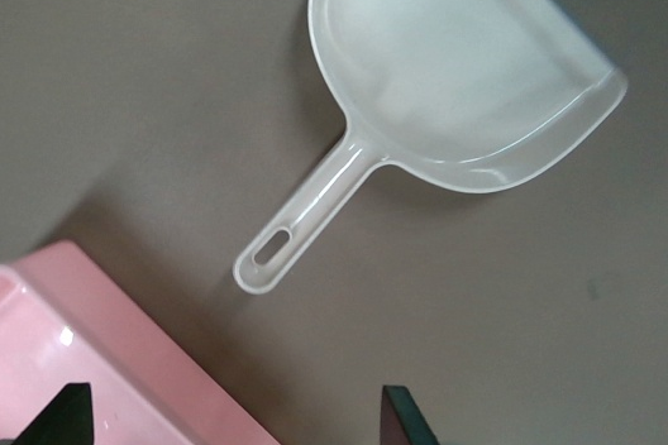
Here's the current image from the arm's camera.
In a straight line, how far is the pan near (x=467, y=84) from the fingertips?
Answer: 31.2 centimeters
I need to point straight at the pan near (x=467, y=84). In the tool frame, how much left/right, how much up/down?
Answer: 16.1 centimeters right; 15.3 centimeters up
